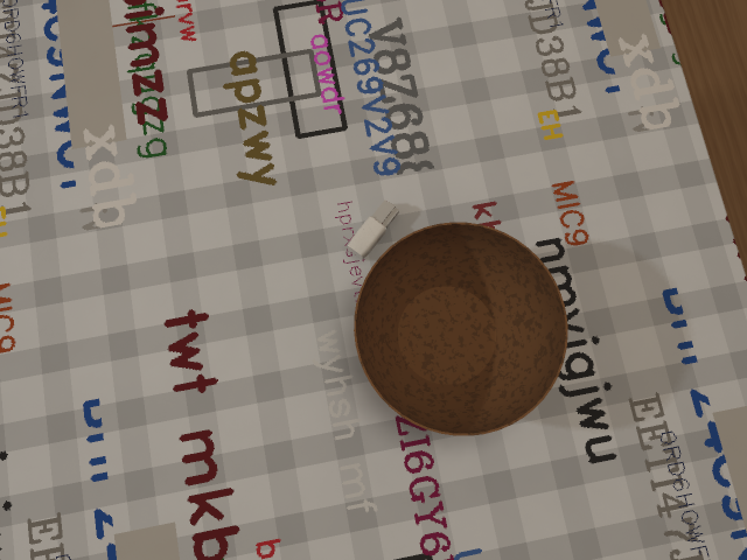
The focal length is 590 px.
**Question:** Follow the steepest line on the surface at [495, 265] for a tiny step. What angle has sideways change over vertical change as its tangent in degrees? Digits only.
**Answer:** 27

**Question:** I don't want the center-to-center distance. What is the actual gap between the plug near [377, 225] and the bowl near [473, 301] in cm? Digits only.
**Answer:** 2.8

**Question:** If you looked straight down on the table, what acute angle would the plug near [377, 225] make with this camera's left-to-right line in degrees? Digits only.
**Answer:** 53

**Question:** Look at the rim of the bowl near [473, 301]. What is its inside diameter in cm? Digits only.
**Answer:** 11.3

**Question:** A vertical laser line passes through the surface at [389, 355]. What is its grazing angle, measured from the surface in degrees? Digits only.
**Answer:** 36

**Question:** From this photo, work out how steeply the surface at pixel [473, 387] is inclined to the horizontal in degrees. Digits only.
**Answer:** 51

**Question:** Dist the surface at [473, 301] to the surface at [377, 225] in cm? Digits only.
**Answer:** 7.8

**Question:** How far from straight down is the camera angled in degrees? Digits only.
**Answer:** 10

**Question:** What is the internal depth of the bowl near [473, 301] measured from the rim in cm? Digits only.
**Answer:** 5.6

